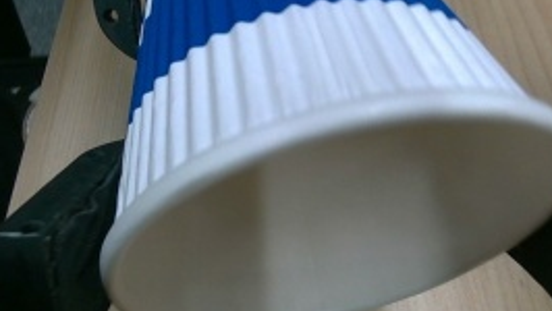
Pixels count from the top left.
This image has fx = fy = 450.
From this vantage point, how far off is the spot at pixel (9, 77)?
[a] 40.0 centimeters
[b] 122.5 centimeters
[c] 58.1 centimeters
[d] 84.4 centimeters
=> [a]
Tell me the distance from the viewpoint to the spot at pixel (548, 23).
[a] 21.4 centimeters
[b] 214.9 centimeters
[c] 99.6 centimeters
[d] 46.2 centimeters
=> [a]
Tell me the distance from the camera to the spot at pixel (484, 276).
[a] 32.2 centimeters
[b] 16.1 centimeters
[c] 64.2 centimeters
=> [b]
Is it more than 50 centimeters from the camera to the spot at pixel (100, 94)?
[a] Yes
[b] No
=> [b]
